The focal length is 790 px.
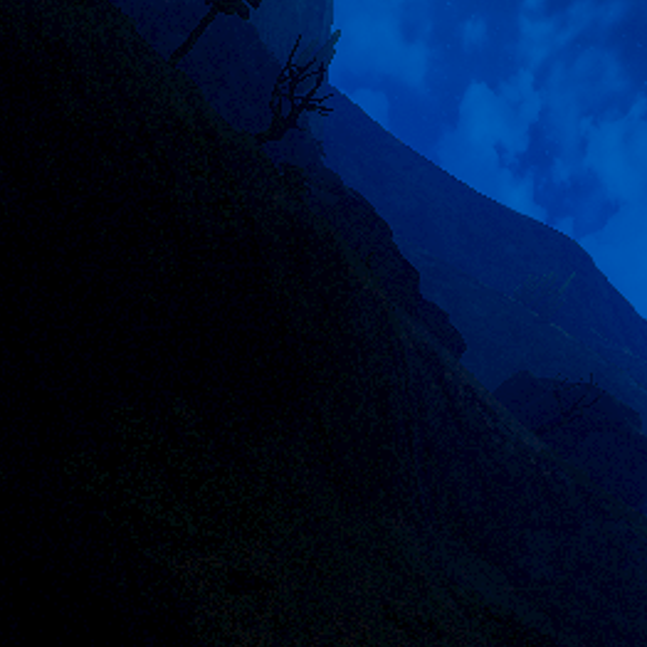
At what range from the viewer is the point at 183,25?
3943 centimetres

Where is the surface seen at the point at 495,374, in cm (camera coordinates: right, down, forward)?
(1379, 403, 6246)

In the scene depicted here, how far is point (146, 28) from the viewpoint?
126 feet

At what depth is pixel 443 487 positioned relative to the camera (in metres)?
25.5

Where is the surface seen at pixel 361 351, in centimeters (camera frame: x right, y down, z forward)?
(89, 66, 1756)

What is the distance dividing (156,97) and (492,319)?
185 ft

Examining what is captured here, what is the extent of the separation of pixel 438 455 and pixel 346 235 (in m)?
10.3

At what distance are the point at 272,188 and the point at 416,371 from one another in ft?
38.6

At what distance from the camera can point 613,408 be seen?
1640 inches

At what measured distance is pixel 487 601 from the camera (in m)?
19.1

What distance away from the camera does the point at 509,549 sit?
25.4 meters

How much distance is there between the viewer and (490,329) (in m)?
67.0

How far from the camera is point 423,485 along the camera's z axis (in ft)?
78.2

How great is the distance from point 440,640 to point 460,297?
6102 centimetres

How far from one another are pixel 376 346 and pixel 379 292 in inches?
130

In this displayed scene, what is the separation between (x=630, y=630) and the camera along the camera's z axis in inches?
955

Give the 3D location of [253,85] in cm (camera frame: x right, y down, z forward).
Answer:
(-293, -1106, 4193)
